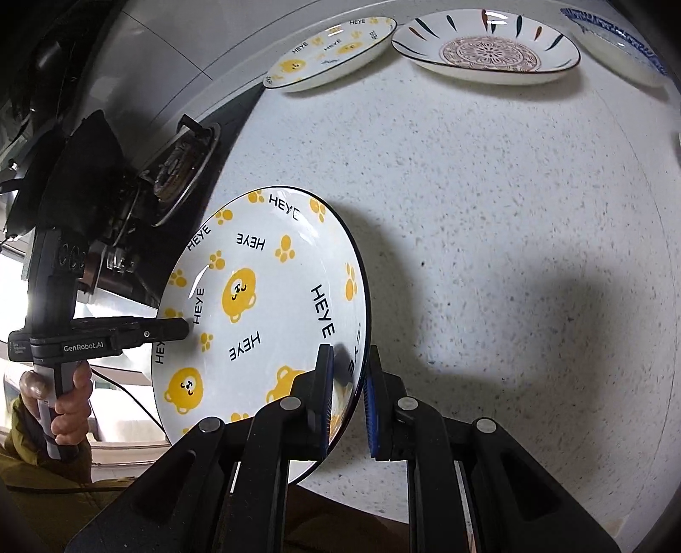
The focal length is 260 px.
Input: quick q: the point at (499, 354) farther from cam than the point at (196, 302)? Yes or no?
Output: No.
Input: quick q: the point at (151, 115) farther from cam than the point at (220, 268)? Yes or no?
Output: Yes.
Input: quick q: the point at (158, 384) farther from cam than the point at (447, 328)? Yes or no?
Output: Yes.
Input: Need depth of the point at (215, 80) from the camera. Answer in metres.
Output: Maybe 0.366m.
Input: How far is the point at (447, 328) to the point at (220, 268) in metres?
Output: Estimated: 0.173m.
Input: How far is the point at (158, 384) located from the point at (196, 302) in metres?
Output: Roughly 0.082m.
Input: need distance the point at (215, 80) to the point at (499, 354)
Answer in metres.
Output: 0.626m
